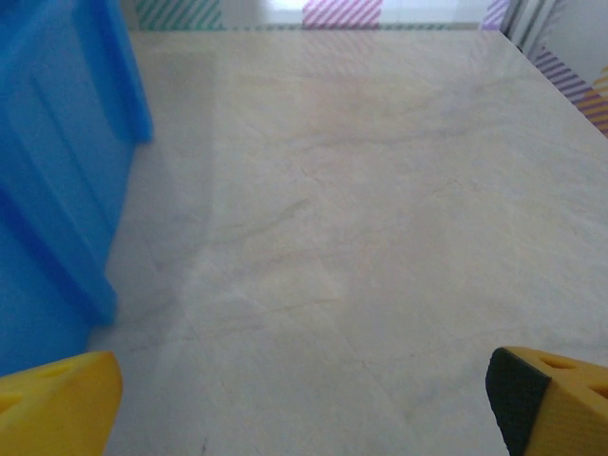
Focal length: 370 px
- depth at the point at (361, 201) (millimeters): 231
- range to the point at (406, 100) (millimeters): 308
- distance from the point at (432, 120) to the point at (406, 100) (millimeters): 32
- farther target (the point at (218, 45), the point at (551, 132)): point at (218, 45)
